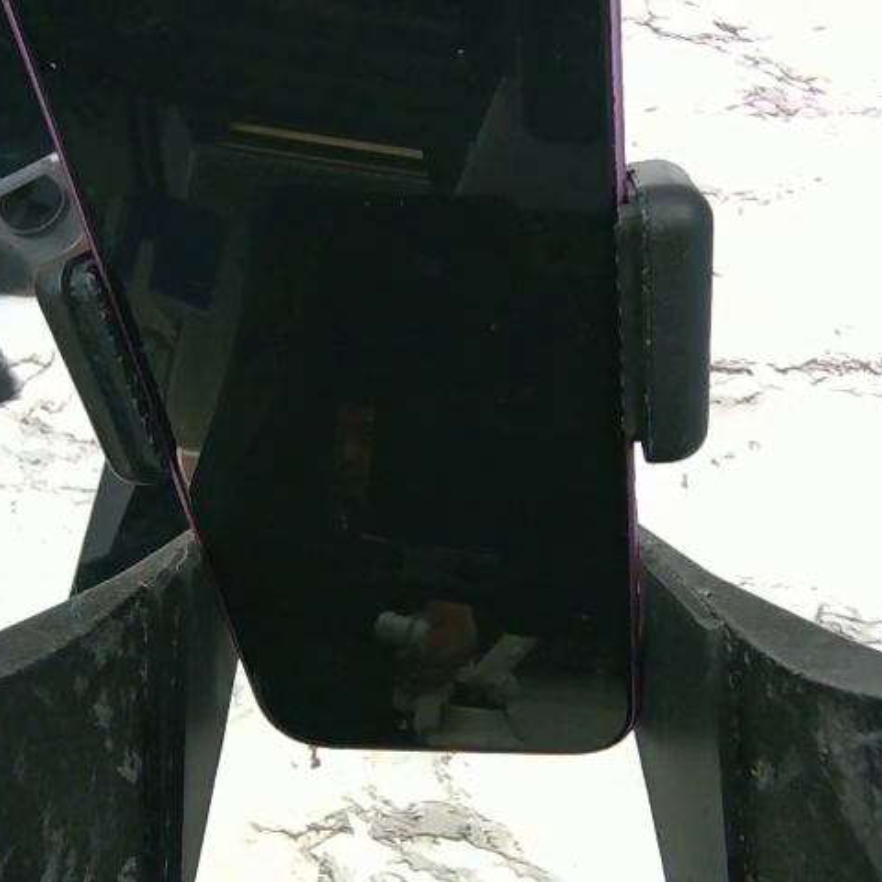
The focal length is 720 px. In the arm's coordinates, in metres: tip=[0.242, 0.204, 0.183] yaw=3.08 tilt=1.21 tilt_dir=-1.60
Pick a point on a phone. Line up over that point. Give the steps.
Phone: at (350, 201)
Spot straight below the gripper: (427, 540)
Error right in the image ~ 0.000 m
Error up in the image ~ 0.027 m
Image right, in the arm's axes = (cos(yaw), sin(yaw)) = (cos(3.08), sin(3.08)) = (-0.998, 0.062)
Image up, in the arm's axes = (-sin(yaw), cos(yaw)) = (-0.062, -0.998)
Move = error right * image right + error up * image up = 0.000 * (-0.998, 0.062) + 0.027 * (-0.062, -0.998) = (-0.002, -0.027) m
New position = tip + move = (0.242, 0.204) + (-0.002, -0.027) = (0.240, 0.177) m
Distance to move = sqrt((-0.002)**2 + (-0.027)**2) = 0.027 m
Lined up before the move (within 0.02 m)? 0.027 >= 0.02, so no
